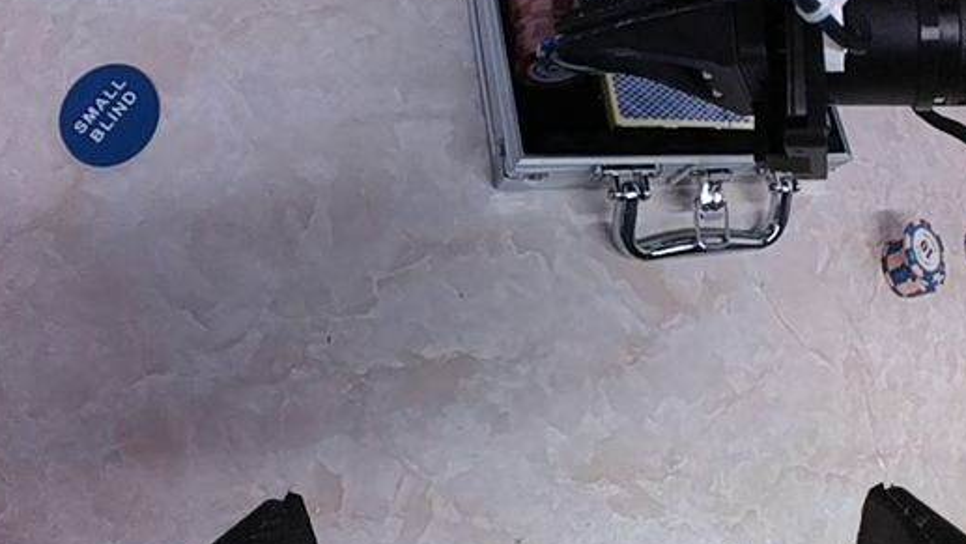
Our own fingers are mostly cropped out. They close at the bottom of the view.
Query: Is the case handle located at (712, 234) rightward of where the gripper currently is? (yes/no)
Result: yes
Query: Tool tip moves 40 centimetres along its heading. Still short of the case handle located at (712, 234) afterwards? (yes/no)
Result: no
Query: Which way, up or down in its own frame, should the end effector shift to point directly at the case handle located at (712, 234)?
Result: down
